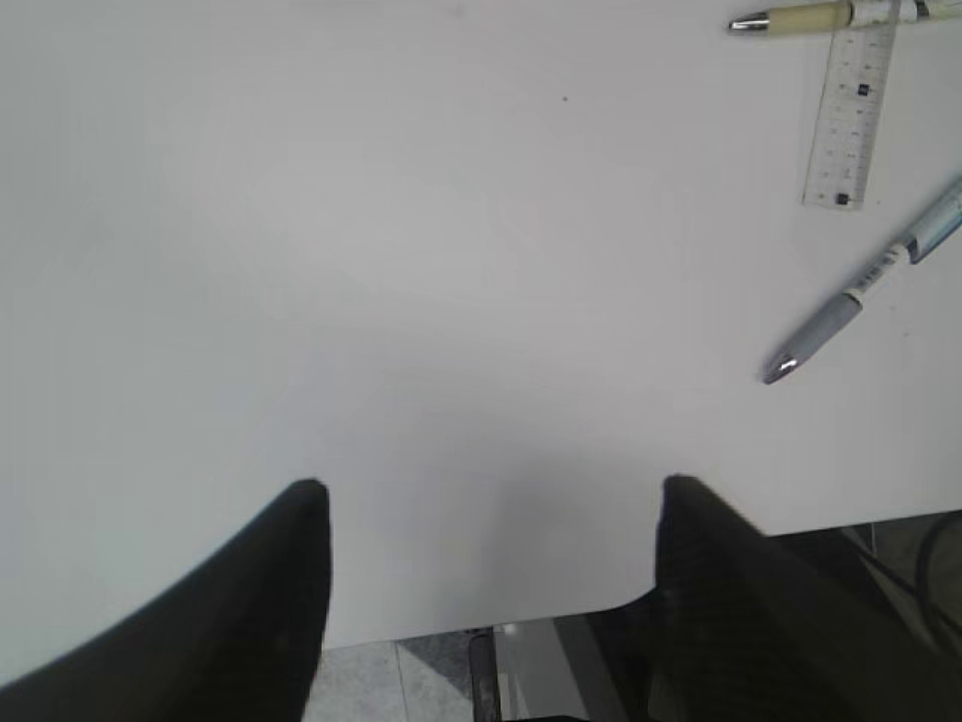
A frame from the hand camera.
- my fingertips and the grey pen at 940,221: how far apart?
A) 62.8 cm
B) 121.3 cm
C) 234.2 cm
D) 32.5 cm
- D
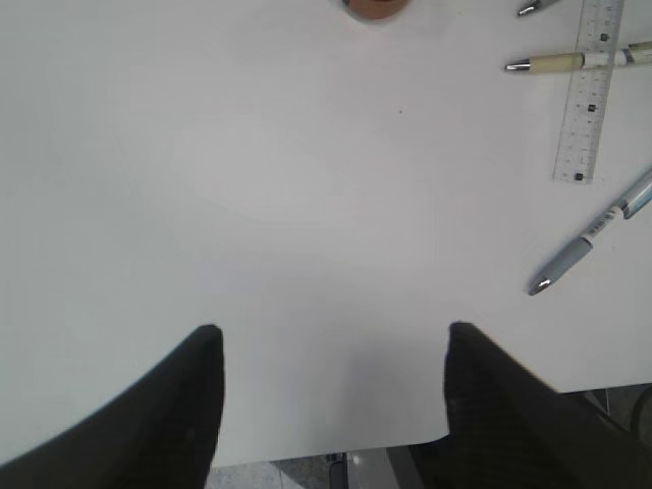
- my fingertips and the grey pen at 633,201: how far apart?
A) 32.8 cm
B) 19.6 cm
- A
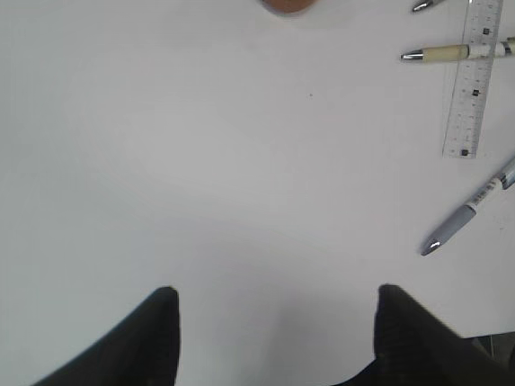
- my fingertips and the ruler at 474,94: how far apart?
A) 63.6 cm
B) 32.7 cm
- B
